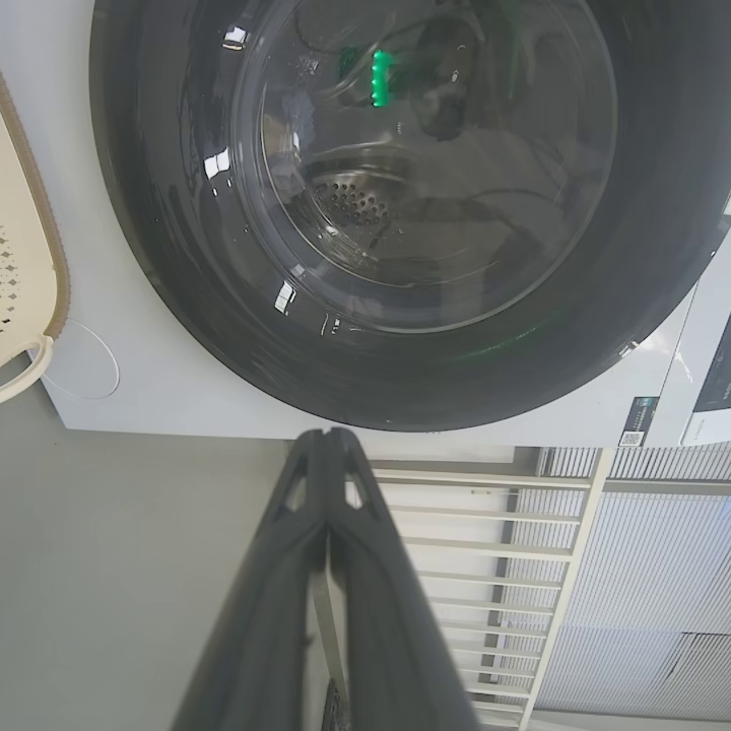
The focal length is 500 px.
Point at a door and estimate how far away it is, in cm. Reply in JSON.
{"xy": [178, 255], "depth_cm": 40.5}
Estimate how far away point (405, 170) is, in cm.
42.5
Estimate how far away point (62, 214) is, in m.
0.445
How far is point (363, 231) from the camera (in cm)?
44.9
